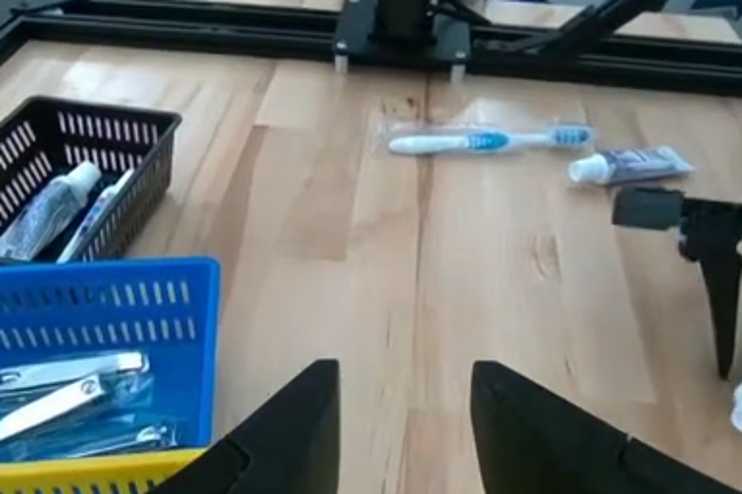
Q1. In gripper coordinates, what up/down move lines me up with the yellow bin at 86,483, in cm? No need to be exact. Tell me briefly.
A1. It's 10 centimeters down in the gripper's frame.

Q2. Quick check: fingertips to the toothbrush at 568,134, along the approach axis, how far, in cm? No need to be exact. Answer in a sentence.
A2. Along where the gripper points, the separation between its tips and the toothbrush at 568,134 is 41 centimeters.

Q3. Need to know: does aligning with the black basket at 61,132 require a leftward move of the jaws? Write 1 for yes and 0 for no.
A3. 1

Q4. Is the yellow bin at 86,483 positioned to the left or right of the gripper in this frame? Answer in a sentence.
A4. With respect to the fingers, the yellow bin at 86,483 is located on the left.

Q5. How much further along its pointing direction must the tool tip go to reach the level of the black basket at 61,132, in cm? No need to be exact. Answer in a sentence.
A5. In the gripper's forward direction, the gap from the tips to the black basket at 61,132 measures 35 centimeters.

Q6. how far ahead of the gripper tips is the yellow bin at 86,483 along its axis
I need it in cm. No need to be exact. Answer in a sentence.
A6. The axial distance from the jaws to the yellow bin at 86,483 is 10 centimeters.

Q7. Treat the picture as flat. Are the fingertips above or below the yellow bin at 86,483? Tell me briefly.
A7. The fingertips appear above the yellow bin at 86,483 in the picture.

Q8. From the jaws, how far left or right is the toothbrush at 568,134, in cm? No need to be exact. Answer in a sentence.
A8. For the fingers to line up with the toothbrush at 568,134, the hand should shift 16 centimeters right.

